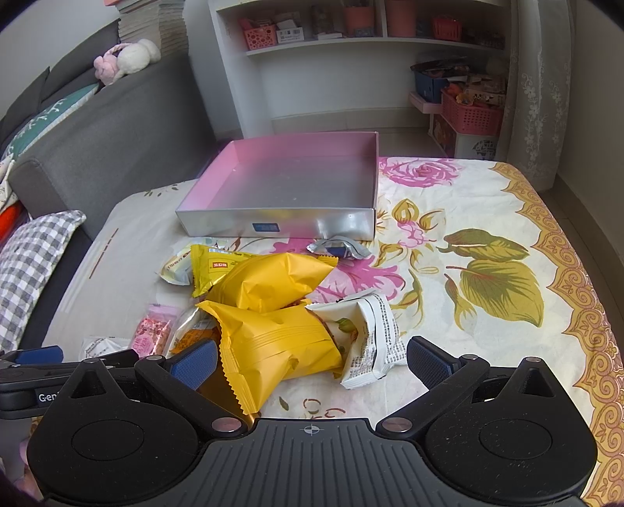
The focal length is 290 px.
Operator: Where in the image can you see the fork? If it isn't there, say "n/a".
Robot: n/a
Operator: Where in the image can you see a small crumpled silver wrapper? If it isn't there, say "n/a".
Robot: (338, 248)
